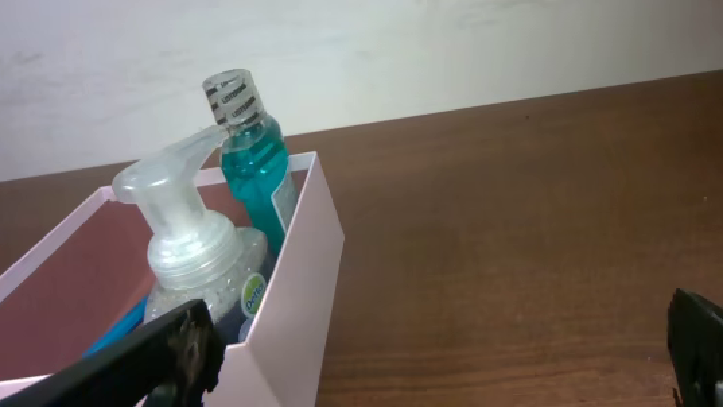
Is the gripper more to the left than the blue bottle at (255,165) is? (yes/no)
No
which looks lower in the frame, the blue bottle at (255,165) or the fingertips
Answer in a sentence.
In the frame, the fingertips appear lower than the blue bottle at (255,165).
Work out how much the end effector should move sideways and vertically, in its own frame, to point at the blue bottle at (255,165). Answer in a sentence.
Shift 11 cm left and 5 cm down.
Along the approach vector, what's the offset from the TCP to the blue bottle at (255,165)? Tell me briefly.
Around 19 cm to go.
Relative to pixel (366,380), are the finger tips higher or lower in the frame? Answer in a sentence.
The finger tips are higher in the frame.
